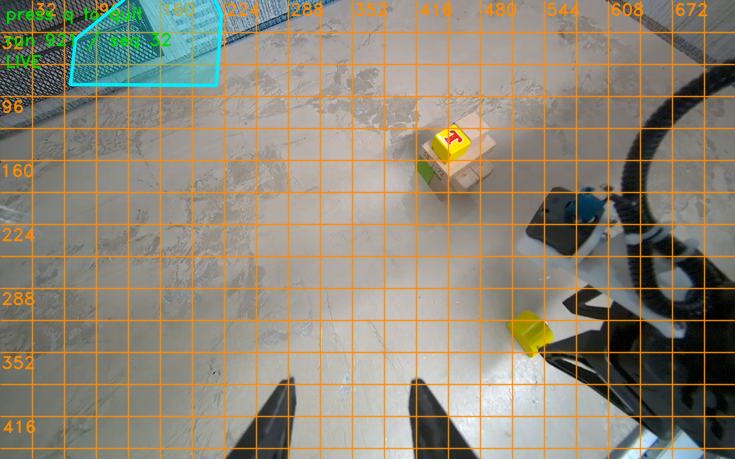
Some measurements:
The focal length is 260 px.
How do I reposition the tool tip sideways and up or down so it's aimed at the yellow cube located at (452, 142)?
Right 112 millimeters, up 33 millimeters
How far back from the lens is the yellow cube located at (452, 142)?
282 millimeters
